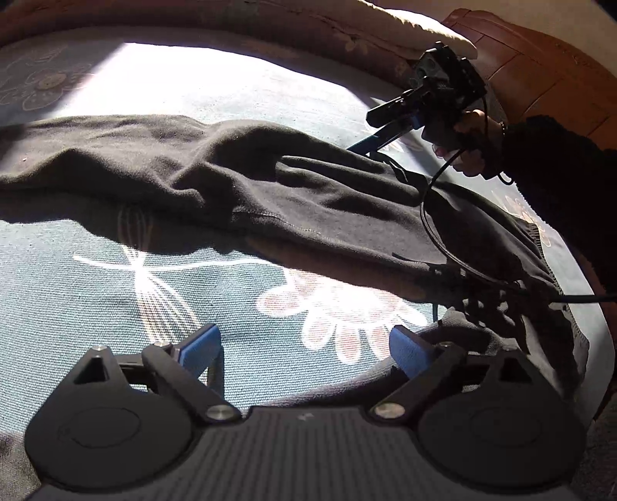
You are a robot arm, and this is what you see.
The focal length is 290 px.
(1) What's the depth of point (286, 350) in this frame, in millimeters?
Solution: about 160 millimeters
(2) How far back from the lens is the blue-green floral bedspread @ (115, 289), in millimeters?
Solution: about 138 millimeters
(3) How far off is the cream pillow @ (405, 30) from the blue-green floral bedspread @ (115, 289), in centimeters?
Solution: about 99.9 centimeters
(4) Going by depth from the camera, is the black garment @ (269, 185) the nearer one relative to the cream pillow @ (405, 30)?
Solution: yes
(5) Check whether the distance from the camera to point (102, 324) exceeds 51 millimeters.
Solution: yes
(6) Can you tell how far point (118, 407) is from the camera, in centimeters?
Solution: about 5.3 centimeters
